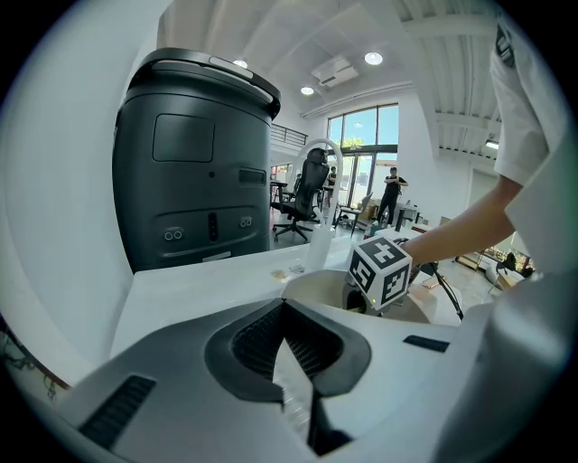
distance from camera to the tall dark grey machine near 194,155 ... 0.282 meters
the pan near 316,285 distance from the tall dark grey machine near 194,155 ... 0.445 meters
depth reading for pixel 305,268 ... 0.351 meters
